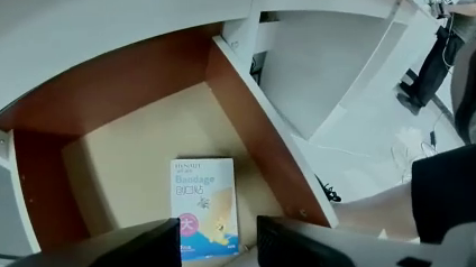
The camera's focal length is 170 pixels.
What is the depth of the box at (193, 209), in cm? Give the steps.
Actual size ≈ 8.7 cm
Endpoints: (170, 211), (235, 206)
Size in pixels = √((235 − 170)² + (211 − 206)²) = 65 px
Distance from the camera = focal length × actual size ÷ size in pixels = 170 × 8.7 ÷ 65 = 22.8 cm
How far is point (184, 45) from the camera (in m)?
0.189
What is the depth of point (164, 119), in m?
0.258
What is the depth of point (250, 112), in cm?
20.9
